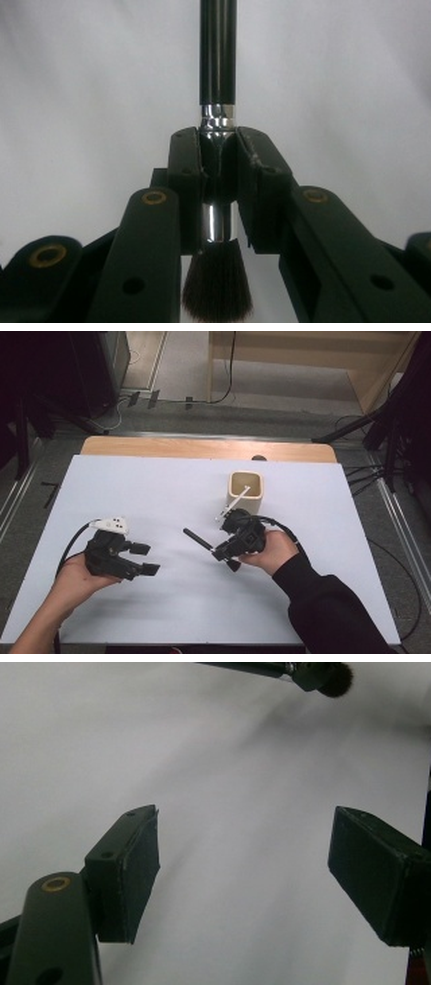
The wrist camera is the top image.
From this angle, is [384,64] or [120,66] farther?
[120,66]

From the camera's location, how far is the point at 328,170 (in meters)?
0.145

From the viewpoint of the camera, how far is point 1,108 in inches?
7.61

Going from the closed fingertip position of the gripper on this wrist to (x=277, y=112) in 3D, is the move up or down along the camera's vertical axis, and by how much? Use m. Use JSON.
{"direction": "up", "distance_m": 0.032}

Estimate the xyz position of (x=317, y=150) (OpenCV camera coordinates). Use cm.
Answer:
(5.0, -0.6, 14.7)

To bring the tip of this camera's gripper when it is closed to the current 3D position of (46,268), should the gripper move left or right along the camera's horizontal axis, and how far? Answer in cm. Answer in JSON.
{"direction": "left", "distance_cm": 3.3}

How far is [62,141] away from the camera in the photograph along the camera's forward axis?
0.592 feet

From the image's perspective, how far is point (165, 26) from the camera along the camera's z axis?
170 mm

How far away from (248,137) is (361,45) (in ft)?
0.313

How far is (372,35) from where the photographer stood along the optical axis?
145 mm

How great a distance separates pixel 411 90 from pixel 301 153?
5.7 cm

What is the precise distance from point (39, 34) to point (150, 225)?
193mm

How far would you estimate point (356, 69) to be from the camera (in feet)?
0.478

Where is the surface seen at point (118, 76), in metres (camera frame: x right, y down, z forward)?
(-0.060, -0.052, 0.175)

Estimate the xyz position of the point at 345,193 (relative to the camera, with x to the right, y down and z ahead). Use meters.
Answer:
(0.061, 0.015, 0.143)

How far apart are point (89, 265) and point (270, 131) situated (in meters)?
0.114

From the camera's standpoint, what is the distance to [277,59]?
154 millimetres

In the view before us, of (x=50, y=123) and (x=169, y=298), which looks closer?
(x=169, y=298)

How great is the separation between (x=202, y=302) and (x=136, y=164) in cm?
9.9

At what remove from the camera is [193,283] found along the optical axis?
90 millimetres

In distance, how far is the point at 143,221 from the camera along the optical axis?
0.209 ft

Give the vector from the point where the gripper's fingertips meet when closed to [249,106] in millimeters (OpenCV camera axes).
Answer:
(17, -35, 43)

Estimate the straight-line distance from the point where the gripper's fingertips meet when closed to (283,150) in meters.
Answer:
0.051

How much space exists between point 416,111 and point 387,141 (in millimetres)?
19

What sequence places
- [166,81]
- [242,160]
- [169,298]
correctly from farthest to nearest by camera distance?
[166,81]
[242,160]
[169,298]

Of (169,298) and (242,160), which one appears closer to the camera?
(169,298)

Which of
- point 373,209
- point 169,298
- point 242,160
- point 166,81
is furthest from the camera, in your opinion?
point 166,81
